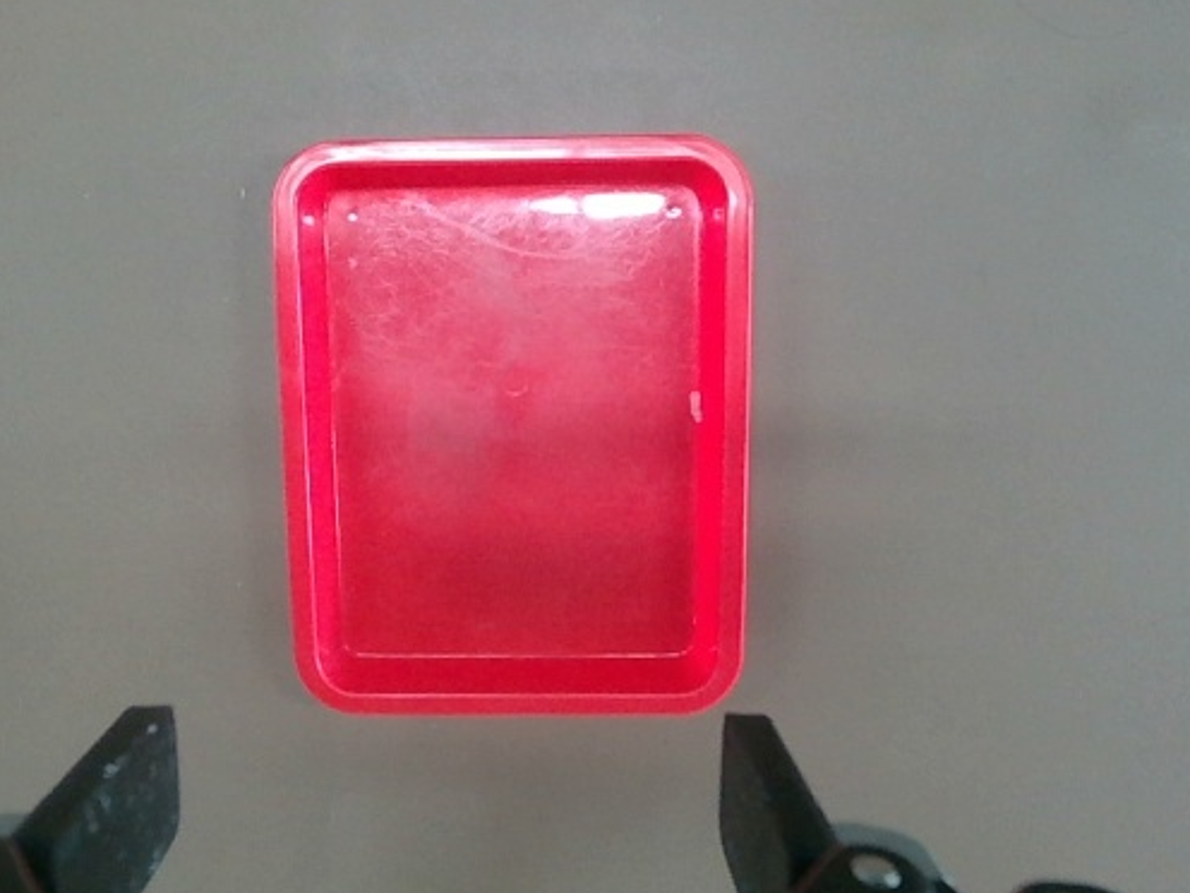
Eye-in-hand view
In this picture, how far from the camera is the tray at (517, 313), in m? 0.543 m
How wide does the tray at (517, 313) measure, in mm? 262 mm
